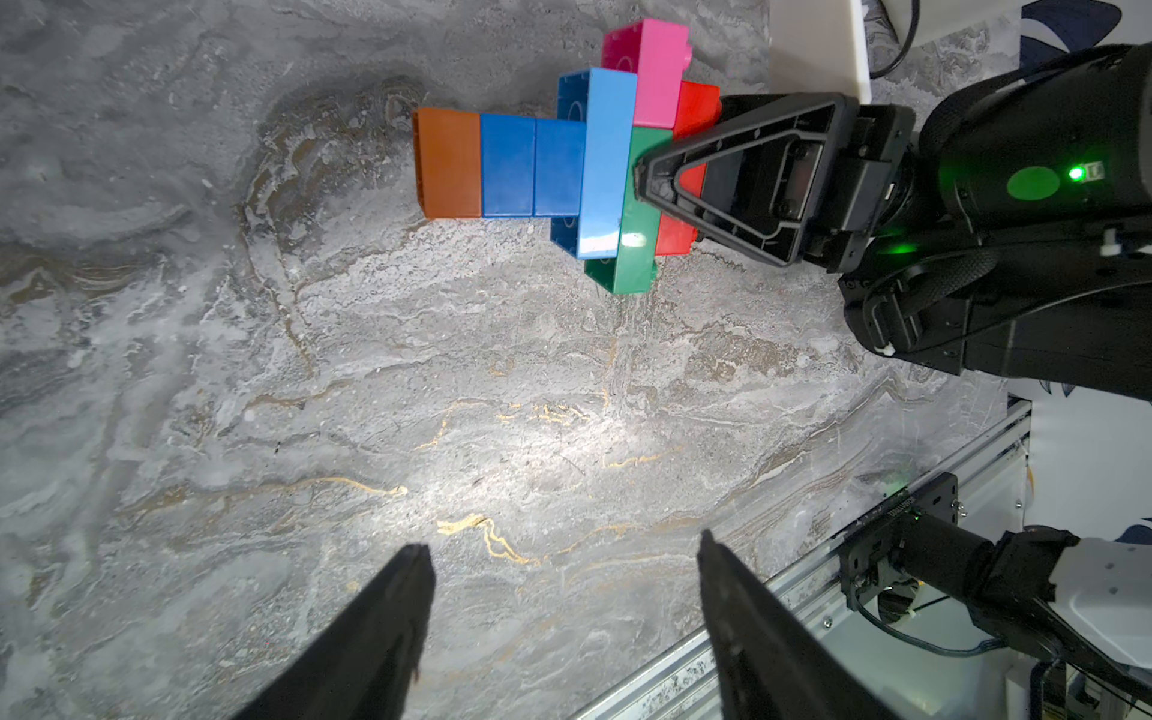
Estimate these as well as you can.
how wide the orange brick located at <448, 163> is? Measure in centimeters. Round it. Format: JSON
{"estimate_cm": 2}

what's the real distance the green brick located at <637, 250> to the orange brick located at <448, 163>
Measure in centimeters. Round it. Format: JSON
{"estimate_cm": 9}

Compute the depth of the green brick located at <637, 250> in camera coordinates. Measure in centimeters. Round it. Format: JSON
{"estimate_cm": 18}

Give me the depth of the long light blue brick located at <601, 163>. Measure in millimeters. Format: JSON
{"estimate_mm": 160}

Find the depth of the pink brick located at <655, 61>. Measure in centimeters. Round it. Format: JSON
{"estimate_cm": 15}

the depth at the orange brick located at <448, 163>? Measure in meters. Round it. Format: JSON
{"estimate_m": 0.14}

